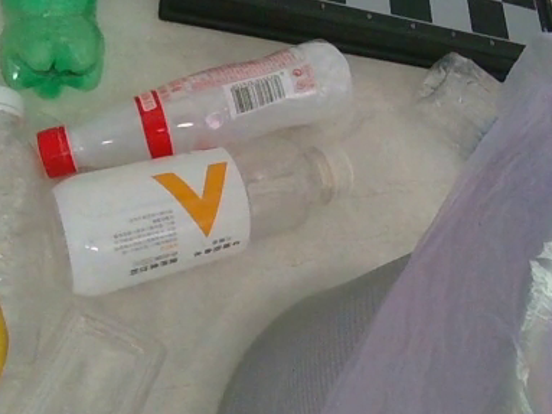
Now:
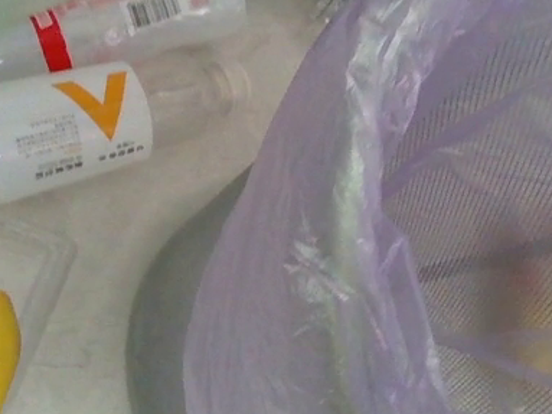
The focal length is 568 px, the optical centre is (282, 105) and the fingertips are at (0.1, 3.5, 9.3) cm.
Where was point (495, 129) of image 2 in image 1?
out of view
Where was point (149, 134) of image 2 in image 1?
[246, 228]
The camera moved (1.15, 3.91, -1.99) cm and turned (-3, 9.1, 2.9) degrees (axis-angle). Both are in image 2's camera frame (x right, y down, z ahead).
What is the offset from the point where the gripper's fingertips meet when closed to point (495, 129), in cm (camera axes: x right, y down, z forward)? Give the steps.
Match in image 1: out of view, so can't triangulate
Estimated depth ≈ 30.7 cm
Right of the camera = (x − centre x) × depth ÷ focal length = (495 − 282) × 30.7 ÷ 568 = 11.5 cm
Down from the camera = (y − centre y) × depth ÷ focal length = (129 − 105) × 30.7 ÷ 568 = 1.3 cm
From the fingertips = (right, down, depth) − fingertips = (11.5, 1.3, 30.7) − (0.1, 3.5, 9.3) = (11.4, -2.2, 21.4) cm
Between the fingers? no
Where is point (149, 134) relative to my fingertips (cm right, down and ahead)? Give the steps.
Match in image 1: (246, 228)
Lens distortion: small
Corrected for the turn = (246, 228) rotated by (3, -9.1, -2.9) degrees = (160, 203)
Shift in y = 203 − 134 = 69 px
Pixels from centre = 203 − 105 = 98 px
Depth = (focal length × move down − pixels from centre × move ahead) ÷ shift = (568 × 3.91 − 98 × (-1.99)) ÷ 69 = (2220.88 − (-195.02)) ÷ 69 = 2415.9 ÷ 69 = 35.0 cm
Right of the camera = (x − centre x) × depth ÷ focal length = (149 − 282) × 35.0 ÷ 568 = -8.2 cm
Down from the camera = (y − centre y) × depth ÷ focal length = (134 − 105) × 35.0 ÷ 568 = 1.8 cm
From the fingertips = (right, down, depth) − fingertips = (-8.2, 1.8, 35.0) − (0.1, 3.5, 9.3) = (-8.3, -1.7, 25.7) cm
Between the fingers? no
